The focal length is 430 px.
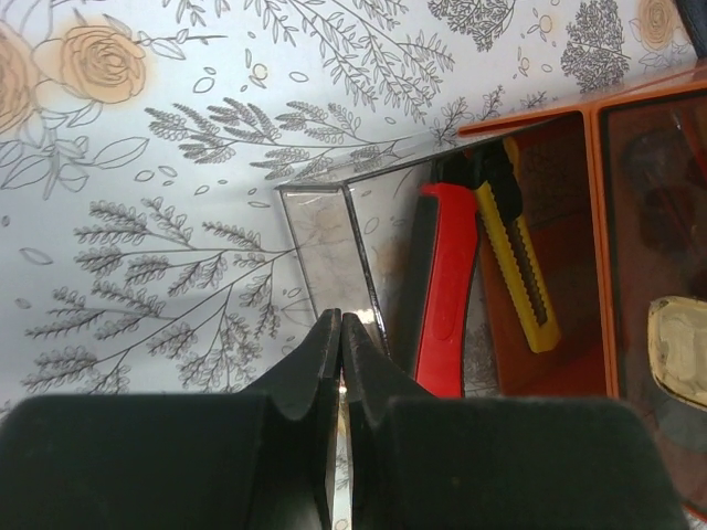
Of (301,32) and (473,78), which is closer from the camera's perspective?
(301,32)

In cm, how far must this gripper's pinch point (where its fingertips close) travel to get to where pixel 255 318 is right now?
5.6

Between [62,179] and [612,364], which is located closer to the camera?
[62,179]

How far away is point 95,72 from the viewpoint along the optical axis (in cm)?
15.1

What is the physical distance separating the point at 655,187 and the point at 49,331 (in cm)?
22.2

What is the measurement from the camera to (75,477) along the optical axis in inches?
1.16

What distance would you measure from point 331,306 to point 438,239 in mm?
58

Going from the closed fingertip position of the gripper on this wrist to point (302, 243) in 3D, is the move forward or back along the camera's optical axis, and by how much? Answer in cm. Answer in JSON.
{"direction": "forward", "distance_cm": 4.5}

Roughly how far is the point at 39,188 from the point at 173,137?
0.162 feet

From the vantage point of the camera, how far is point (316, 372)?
90 mm

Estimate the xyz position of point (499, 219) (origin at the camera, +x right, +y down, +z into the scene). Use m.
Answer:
(0.077, -0.025, 0.215)

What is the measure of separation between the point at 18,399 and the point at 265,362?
0.093 metres

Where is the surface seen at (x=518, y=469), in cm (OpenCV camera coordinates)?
(1.2, 1.4, 3.0)

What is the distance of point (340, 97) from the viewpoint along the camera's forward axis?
19.0 centimetres

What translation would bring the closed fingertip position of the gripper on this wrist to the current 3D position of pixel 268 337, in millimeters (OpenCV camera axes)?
(-33, 13, 45)

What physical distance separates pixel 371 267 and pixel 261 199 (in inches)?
2.47

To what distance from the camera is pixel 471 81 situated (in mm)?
218

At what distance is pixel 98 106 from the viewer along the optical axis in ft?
0.502

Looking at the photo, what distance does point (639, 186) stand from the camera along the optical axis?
0.150m

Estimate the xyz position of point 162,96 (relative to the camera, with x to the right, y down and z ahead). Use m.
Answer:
(-0.068, -0.065, 0.161)

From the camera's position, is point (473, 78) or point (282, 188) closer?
point (282, 188)

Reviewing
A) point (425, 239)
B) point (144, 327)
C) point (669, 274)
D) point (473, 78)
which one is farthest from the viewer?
point (473, 78)

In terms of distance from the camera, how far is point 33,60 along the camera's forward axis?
0.143m

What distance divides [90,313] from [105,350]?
16 mm

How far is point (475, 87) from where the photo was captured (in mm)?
220

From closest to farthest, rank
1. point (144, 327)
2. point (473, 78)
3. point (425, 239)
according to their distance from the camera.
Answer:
point (144, 327) → point (425, 239) → point (473, 78)

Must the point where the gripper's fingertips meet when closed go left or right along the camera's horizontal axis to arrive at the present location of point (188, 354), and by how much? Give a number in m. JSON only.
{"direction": "left", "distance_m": 0.064}
